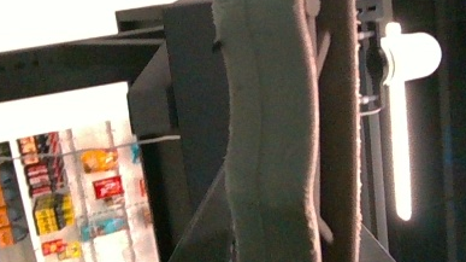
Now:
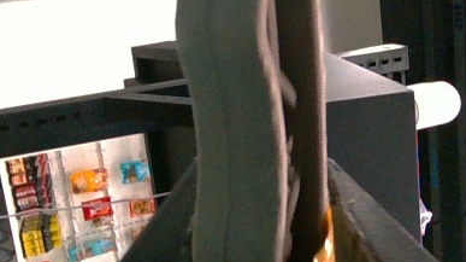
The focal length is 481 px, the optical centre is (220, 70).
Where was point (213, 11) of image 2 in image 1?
moved
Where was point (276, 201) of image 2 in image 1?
moved
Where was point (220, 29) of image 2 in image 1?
moved
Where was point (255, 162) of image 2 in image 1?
moved
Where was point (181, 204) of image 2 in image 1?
on the gripper
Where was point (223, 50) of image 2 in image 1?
moved
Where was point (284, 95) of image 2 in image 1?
moved
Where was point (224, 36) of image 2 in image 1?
moved
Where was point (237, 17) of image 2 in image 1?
moved
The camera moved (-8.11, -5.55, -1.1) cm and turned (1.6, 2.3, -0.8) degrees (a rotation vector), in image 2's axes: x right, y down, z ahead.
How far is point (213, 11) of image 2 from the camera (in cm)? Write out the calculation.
In image 1: it moved, so can't triangulate
Estimated depth ≈ 6.4 cm
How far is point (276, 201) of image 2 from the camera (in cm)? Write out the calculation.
In image 1: it moved, so can't triangulate
Estimated depth ≈ 6.7 cm
